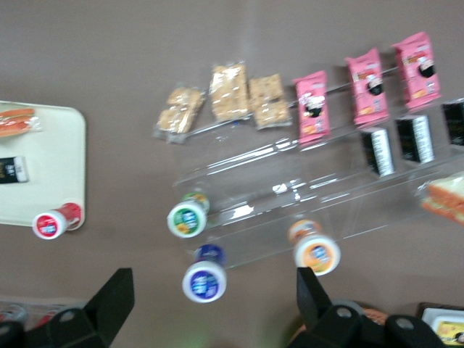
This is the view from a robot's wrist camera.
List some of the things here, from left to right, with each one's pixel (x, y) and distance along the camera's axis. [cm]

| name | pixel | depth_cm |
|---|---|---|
| black snack box | [12, 170] | 57.5 |
| white lid bottle | [51, 224] | 53.5 |
| white tray | [54, 155] | 59.8 |
| cracker packet | [184, 103] | 54.3 |
| white lid bottle | [188, 218] | 43.5 |
| white lid bottle | [205, 280] | 38.6 |
| cracker packet | [228, 93] | 53.9 |
| clear plastic shelf | [257, 185] | 59.7 |
| cracker packet | [267, 103] | 52.9 |
| pink snack packet | [311, 89] | 50.1 |
| white lid bottle | [314, 249] | 37.4 |
| pink snack packet | [370, 100] | 50.2 |
| black snack box | [376, 145] | 44.0 |
| pink snack packet | [415, 55] | 49.2 |
| black snack box | [415, 141] | 44.0 |
| white tray | [433, 317] | 61.9 |

